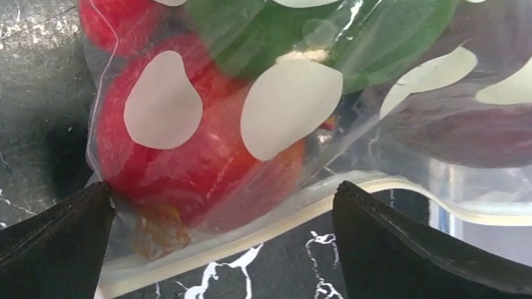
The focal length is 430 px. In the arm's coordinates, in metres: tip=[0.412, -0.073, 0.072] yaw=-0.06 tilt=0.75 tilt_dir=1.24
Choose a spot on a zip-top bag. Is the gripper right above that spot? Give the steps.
Zip-top bag: at (322, 41)
Going straight down, the gripper lands at: (220, 190)
Offset right in the picture ≈ 0.013 m
Offset up in the picture ≈ 0.049 m
Picture right, in the arm's axes = (cos(yaw), sin(yaw)) = (cos(-0.06), sin(-0.06)) = (0.998, -0.060)
Picture up, in the arm's axes = (-sin(yaw), cos(yaw)) = (0.060, 0.998)
Move = offset right × picture right + offset up × picture up = 0.013 × (0.998, -0.060) + 0.049 × (0.060, 0.998) = (0.016, 0.048) m
Target = tip + move = (0.412, -0.073) + (0.016, 0.048) = (0.428, -0.025) m
Distance to move = √(0.016² + 0.048²) = 0.051 m
Lined up (within 0.02 m)? 0.051 ≥ 0.02, so no
